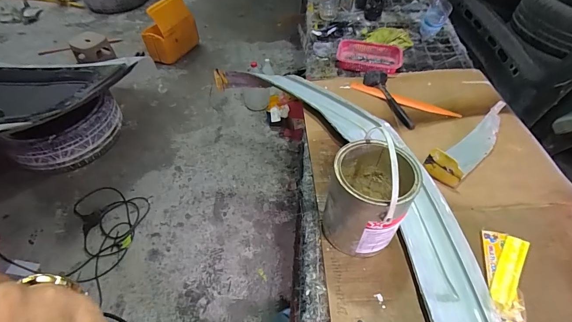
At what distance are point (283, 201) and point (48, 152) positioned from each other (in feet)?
4.204

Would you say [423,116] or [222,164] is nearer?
[423,116]

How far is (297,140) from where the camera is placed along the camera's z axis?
75.66 inches

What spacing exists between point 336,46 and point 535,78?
1.280 metres

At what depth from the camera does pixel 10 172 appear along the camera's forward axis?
1.825 meters

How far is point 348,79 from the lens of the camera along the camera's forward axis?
113.0cm

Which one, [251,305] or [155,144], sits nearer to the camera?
[251,305]

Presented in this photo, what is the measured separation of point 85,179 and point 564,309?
206.6cm

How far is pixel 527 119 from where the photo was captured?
1.687 meters

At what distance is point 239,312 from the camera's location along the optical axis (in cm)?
131.1

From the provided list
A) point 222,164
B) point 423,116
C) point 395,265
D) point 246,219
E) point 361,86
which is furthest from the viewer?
point 222,164

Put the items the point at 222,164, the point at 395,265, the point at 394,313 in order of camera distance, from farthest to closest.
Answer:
the point at 222,164 → the point at 395,265 → the point at 394,313

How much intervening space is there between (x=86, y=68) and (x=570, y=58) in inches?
105.16

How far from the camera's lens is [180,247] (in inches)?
59.36

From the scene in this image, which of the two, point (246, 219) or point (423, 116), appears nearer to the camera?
point (423, 116)

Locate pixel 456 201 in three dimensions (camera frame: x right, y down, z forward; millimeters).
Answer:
(436, 103, 821)

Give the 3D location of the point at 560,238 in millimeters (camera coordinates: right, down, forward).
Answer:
(605, 170, 714)

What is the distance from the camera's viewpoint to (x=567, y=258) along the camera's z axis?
0.679m

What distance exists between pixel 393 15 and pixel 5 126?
1749 millimetres

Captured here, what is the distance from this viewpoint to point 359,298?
644mm

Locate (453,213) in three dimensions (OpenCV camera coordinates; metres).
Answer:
(0.393, 0.123, 0.757)

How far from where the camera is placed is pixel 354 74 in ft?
3.841

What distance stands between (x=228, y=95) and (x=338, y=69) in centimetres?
114.8
